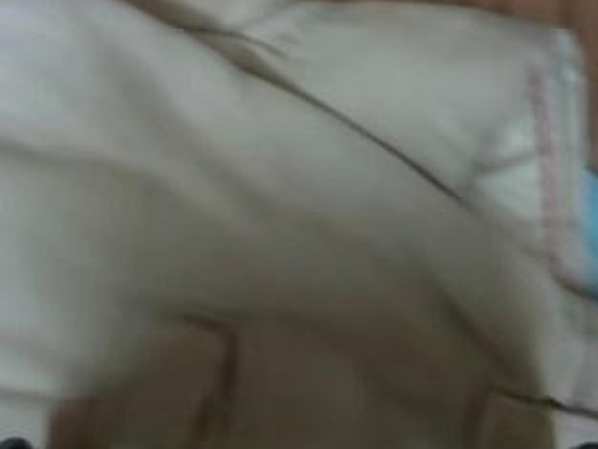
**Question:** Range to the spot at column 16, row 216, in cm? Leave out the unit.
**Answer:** 11.0

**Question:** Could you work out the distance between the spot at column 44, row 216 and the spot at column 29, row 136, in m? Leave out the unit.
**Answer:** 0.014

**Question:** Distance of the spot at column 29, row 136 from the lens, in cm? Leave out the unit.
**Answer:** 11.0

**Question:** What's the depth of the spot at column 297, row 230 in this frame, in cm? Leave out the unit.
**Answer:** 11.2

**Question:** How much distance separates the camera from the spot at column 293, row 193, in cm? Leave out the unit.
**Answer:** 11.2

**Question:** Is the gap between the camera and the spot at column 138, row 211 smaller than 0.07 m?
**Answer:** no

